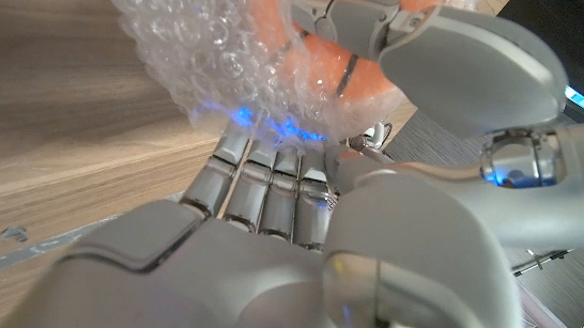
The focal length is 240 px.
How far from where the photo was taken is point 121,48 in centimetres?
13.9

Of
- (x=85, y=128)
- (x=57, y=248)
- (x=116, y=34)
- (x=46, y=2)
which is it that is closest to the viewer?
(x=46, y=2)

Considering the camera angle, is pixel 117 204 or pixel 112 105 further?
pixel 117 204

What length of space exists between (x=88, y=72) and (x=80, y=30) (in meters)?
0.02

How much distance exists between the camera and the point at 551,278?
4.597 feet

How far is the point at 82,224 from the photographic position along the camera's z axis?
0.670 feet

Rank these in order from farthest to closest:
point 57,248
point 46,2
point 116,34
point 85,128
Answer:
1. point 57,248
2. point 85,128
3. point 116,34
4. point 46,2

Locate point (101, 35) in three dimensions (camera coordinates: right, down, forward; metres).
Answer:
(-0.102, -0.063, 0.130)

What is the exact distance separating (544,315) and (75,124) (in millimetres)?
1178

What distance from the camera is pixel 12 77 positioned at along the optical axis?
0.12 meters

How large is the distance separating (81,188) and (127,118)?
0.225 feet

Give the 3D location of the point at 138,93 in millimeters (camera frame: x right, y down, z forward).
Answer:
(-104, -44, 162)

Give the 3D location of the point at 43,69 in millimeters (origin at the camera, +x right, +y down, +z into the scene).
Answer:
(-128, -44, 123)

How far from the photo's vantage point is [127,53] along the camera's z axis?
0.471ft

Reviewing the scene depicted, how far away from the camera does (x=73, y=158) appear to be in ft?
0.53

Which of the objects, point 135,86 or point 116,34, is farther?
point 135,86

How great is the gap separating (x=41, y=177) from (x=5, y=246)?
0.07 metres

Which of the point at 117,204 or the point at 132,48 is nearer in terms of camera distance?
the point at 132,48

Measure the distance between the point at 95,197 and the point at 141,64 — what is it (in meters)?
0.12

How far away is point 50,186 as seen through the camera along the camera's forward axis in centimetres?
16.4

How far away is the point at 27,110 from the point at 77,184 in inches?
2.58

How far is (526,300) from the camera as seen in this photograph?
29.77 inches

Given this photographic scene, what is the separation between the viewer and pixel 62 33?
0.391 feet
